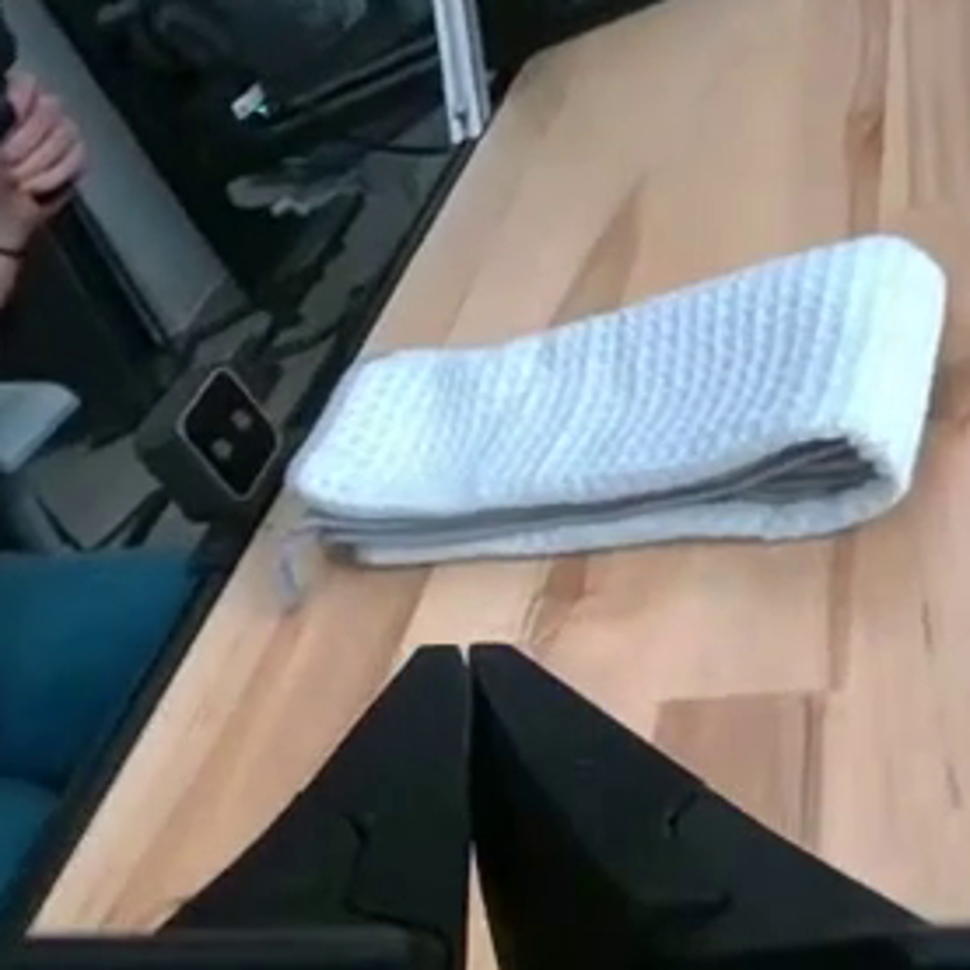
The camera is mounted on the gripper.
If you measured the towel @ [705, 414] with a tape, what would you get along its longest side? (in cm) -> It's 19.7 cm long.
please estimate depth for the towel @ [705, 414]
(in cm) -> Estimated at 31.8 cm.
